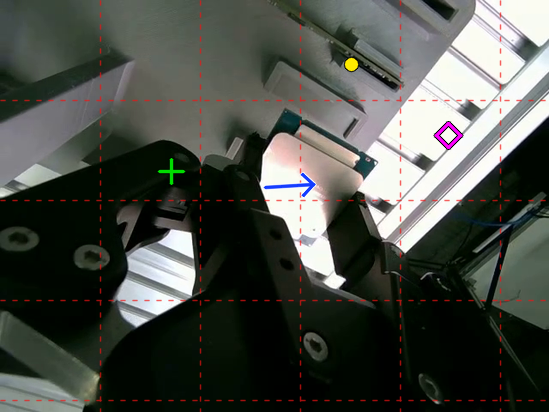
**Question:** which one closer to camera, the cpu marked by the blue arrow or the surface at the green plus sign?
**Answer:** The surface at the green plus sign

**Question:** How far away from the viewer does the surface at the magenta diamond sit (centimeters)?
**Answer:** About 20.8cm

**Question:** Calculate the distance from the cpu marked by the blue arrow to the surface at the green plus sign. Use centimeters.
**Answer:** About 6.4cm

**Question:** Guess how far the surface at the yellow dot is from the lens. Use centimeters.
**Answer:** About 15.9cm

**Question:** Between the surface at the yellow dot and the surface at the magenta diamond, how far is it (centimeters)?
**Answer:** About 8.9cm

